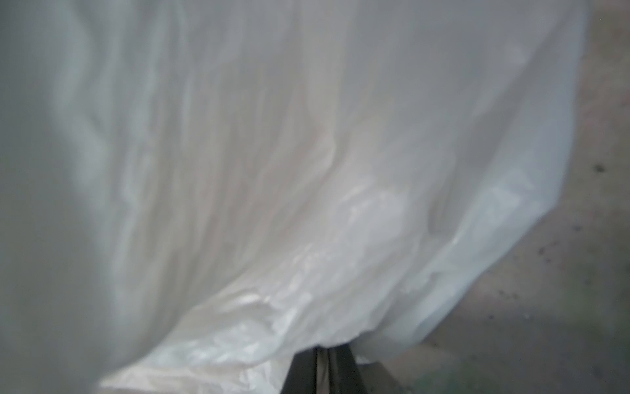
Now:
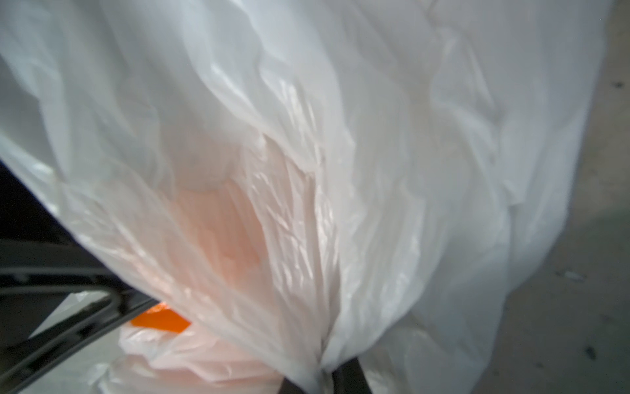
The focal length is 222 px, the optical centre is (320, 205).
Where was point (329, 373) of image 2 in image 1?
moved
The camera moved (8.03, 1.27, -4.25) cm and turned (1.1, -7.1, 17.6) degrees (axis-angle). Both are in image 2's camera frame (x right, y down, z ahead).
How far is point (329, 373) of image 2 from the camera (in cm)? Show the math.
Same point in image 1: it moved, so can't triangulate
Depth by eye ≈ 7.3 cm
